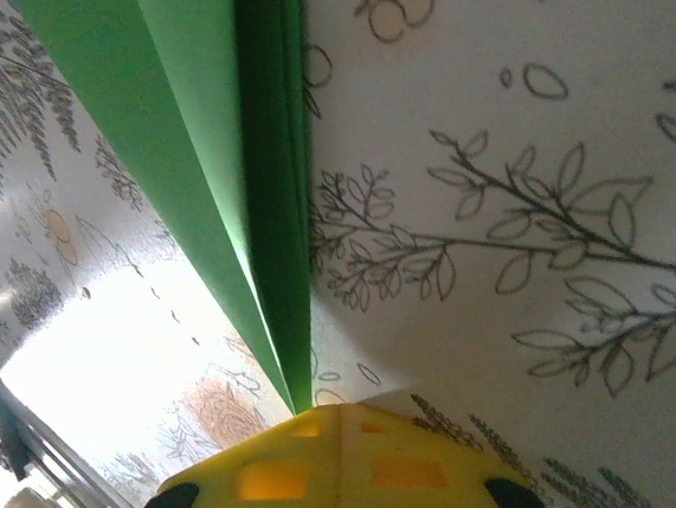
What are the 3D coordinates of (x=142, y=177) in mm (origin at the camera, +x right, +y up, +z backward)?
(-42, 16, -98)

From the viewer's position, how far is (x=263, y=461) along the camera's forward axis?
2.78 inches

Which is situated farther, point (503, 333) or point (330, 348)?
point (330, 348)

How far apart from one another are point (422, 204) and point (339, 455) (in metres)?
0.040

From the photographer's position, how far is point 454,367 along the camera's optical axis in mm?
73

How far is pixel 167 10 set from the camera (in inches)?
2.92

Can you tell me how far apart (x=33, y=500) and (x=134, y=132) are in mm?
309

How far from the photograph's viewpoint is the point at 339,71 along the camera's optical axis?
63 millimetres

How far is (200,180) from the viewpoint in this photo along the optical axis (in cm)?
8.6

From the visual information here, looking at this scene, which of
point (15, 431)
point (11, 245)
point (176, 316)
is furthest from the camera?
point (15, 431)

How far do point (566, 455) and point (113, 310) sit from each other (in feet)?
0.398

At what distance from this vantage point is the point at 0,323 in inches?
8.34

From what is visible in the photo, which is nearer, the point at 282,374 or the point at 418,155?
the point at 418,155

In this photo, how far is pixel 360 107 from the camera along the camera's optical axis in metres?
0.064

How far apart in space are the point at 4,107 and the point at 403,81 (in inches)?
4.68

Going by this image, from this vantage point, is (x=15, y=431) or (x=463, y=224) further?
(x=15, y=431)

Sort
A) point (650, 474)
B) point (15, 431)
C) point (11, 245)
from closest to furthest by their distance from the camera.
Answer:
point (650, 474) → point (11, 245) → point (15, 431)

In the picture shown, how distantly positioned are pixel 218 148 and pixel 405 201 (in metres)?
0.035

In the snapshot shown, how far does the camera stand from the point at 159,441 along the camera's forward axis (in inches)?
6.19

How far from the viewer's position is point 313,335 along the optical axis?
89 mm

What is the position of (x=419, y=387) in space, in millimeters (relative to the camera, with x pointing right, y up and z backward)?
(14, -23, -79)

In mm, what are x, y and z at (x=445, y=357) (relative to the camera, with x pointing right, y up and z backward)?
(17, -16, -73)

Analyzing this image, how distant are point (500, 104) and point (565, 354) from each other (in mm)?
34
